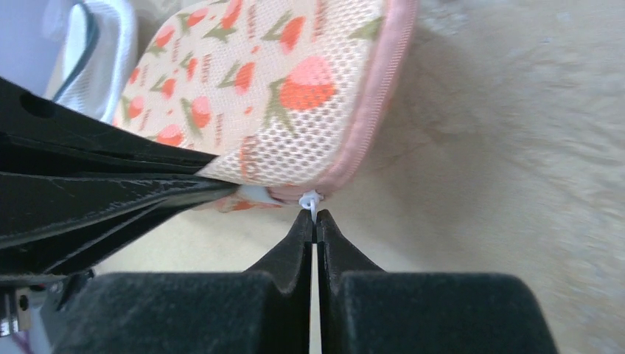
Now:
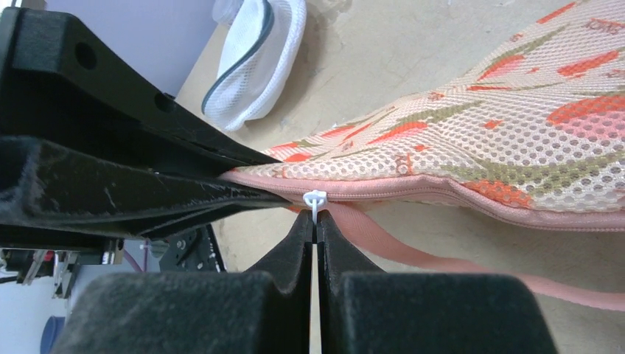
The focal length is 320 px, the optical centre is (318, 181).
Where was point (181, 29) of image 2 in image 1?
[18, 49]
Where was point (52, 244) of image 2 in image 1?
moved
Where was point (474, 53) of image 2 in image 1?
hidden
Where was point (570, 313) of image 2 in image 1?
hidden
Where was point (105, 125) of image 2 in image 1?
moved
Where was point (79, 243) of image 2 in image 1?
moved
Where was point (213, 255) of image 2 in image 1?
hidden
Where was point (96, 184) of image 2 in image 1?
moved
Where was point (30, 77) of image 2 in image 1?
out of view
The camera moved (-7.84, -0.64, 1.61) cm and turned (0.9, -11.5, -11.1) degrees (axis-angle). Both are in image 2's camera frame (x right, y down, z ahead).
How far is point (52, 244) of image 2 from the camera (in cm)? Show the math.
Same point in image 1: it moved, so can't triangulate
Depth ≈ 12.3 cm
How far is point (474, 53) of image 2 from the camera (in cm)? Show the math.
Same point in image 1: hidden, so can't triangulate
Depth ≈ 24.8 cm
